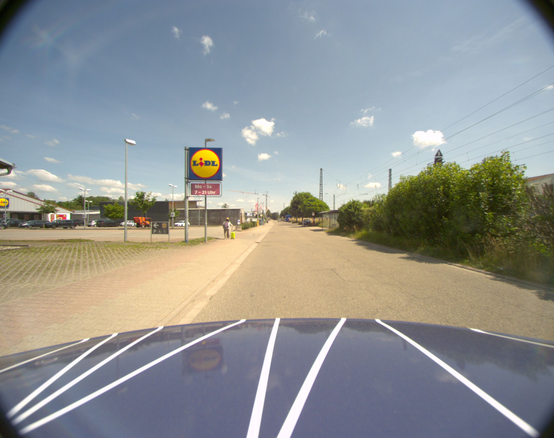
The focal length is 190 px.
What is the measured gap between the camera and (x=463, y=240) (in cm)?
657

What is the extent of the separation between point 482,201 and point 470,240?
1238 millimetres

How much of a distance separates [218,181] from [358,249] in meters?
8.75

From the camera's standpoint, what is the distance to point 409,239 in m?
9.29

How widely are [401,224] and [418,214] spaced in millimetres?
1727

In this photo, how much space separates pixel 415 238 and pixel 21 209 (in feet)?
241

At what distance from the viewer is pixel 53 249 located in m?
8.95

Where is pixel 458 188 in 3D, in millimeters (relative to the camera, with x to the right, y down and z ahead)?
(6347, -1158, 6858)

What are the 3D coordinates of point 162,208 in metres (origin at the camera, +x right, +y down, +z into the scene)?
(-34.87, -3.72, 58.87)

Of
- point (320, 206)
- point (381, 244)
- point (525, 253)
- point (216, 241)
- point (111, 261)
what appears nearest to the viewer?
point (525, 253)

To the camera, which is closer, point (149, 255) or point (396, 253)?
point (149, 255)

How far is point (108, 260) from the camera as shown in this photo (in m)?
7.31

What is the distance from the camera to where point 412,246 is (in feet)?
28.2

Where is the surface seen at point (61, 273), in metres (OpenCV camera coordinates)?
(-6.16, 1.49, 5.52)

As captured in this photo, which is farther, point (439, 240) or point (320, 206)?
point (320, 206)

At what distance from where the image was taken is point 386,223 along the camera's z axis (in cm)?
1117

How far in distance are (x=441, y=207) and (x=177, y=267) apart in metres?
10.2

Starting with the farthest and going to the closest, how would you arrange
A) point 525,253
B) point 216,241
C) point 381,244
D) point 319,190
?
point 319,190, point 216,241, point 381,244, point 525,253

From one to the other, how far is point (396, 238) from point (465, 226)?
4.29 metres

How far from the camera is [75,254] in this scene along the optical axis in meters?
7.93

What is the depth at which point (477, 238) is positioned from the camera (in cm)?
623

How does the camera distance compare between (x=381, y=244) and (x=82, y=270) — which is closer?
(x=82, y=270)

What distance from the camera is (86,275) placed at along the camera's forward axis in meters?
5.44
